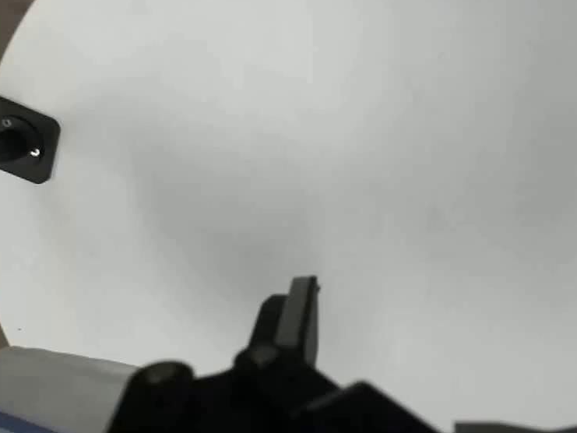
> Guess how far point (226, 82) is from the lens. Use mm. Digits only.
604
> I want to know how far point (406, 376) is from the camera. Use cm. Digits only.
67.2
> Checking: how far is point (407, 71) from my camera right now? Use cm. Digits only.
56.1
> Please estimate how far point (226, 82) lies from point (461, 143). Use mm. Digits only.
249
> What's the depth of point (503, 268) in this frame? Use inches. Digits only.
23.6
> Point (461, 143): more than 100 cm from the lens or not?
no
